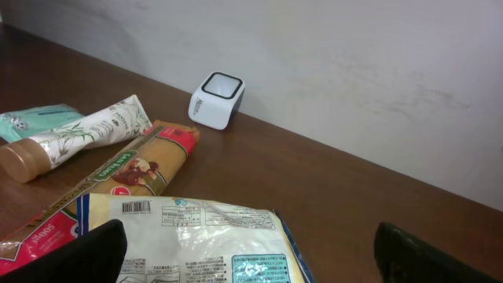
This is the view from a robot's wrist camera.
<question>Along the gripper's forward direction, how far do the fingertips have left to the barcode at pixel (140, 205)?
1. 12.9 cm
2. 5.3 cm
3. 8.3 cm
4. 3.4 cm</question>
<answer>1.</answer>
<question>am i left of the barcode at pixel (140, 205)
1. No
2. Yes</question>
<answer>1.</answer>
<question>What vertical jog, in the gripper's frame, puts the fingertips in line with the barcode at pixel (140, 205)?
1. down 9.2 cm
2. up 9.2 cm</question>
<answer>1.</answer>
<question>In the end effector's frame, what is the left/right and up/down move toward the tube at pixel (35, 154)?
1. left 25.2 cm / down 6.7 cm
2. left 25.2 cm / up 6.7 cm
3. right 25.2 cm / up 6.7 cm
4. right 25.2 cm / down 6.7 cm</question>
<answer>1.</answer>
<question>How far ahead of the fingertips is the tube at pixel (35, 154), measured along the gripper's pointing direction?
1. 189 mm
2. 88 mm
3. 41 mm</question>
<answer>1.</answer>
